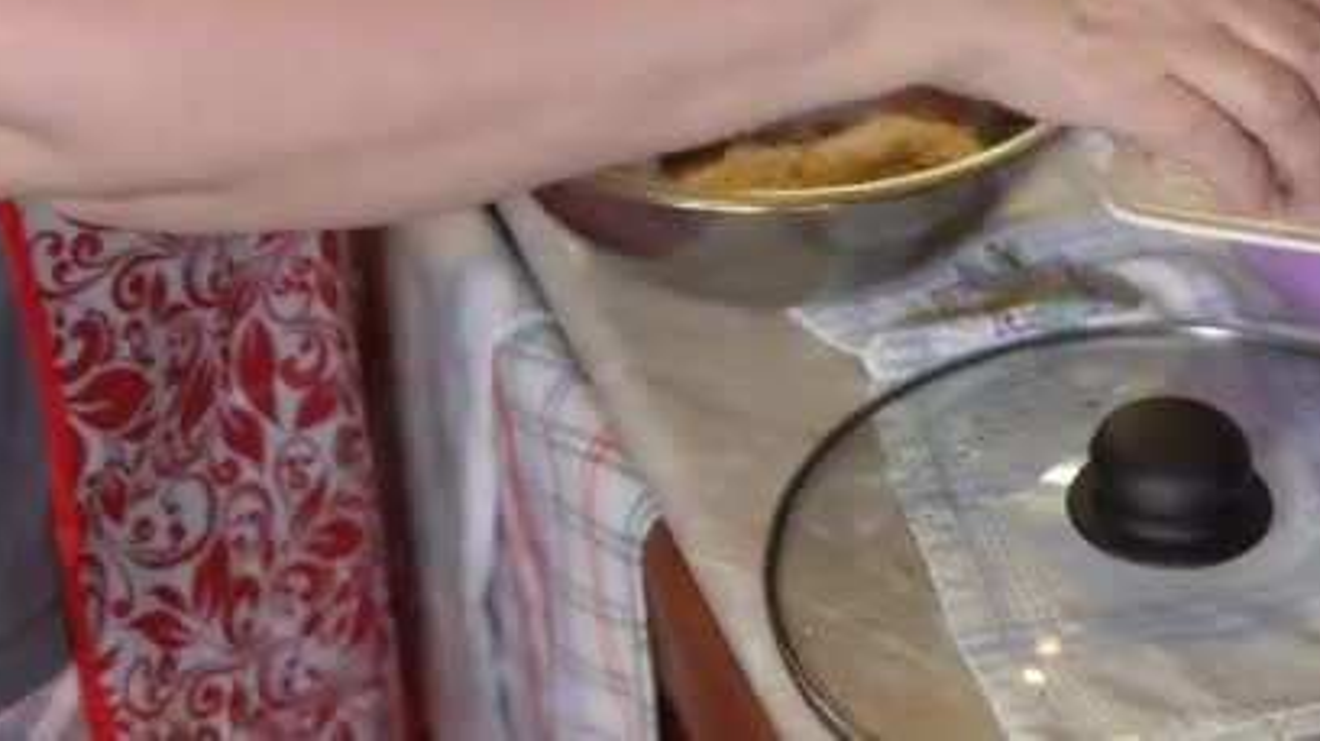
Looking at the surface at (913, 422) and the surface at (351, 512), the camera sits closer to the surface at (913, 422).
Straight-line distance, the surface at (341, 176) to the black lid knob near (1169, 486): 0.291 metres.
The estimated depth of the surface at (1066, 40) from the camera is 1.070 metres.
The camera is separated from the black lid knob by 1.125 metres.
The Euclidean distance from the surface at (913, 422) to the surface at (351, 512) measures 0.311 metres.
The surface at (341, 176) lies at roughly 1.018 metres from the camera.
